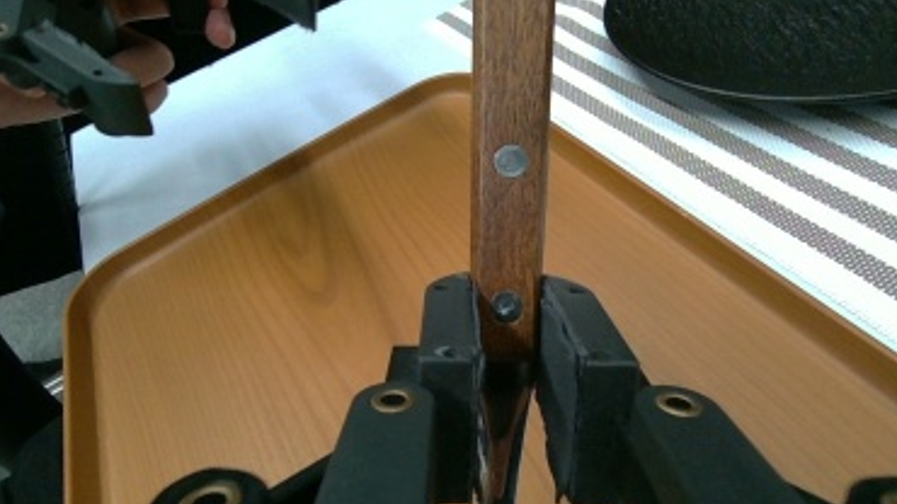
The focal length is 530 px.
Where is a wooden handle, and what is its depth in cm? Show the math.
Location: (512, 61)
Endpoints: (474, 173), (547, 174)
Size in the image = √((547 - 474)² + (174 - 173)²) = 73 px
True size ≈ 1.1 cm
Distance from the camera = focal length × true size / size in the image = 530 × 1.1 / 73 = 8.0 cm
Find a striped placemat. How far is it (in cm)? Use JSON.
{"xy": [825, 185], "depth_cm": 22.3}
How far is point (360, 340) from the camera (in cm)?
23.1
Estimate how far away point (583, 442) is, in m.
0.07
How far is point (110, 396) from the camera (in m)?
0.25
